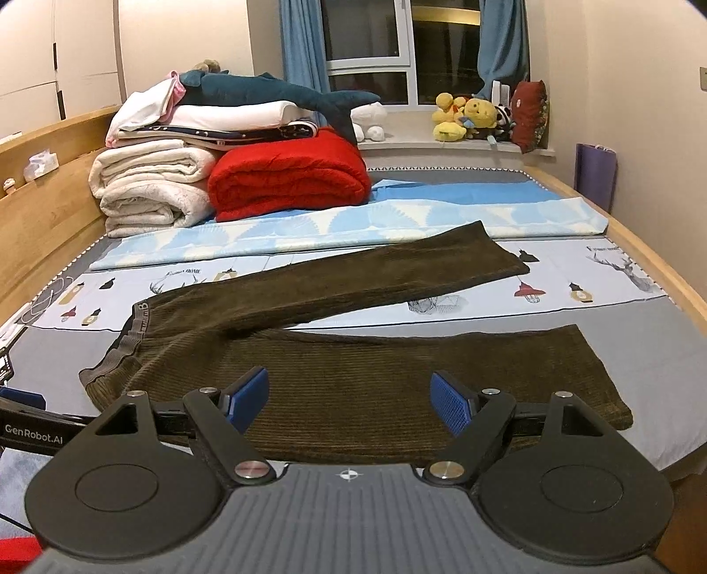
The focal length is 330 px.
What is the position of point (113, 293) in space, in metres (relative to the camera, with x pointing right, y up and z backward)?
(-0.712, 0.011, -0.818)

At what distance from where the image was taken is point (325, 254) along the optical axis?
87.8 cm

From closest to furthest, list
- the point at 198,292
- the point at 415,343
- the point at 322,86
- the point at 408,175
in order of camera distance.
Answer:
the point at 415,343
the point at 198,292
the point at 408,175
the point at 322,86

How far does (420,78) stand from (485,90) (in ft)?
1.81

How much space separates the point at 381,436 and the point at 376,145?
4.666ft

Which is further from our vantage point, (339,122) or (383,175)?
(383,175)

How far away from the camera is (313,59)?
1.78 meters

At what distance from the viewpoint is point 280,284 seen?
2.514ft

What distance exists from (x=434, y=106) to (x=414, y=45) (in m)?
0.51

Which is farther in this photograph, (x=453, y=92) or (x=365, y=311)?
(x=453, y=92)

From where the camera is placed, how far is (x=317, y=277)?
0.77 metres

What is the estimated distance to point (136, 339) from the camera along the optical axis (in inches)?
22.93

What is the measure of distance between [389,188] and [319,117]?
16.62 inches

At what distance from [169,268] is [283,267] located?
387mm

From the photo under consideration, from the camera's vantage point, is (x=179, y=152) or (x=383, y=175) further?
(x=383, y=175)

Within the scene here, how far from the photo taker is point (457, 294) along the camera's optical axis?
0.67 metres

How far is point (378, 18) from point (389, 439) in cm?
259.7

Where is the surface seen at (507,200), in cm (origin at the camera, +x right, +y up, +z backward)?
(60.8, 37.2, -113.4)

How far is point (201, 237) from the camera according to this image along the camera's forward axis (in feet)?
3.49

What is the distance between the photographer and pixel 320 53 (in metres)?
1.80

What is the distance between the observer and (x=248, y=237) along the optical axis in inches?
40.12

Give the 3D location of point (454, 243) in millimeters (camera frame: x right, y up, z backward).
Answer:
(284, 146, -859)

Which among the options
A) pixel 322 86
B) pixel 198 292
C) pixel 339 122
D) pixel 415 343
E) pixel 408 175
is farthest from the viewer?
pixel 322 86
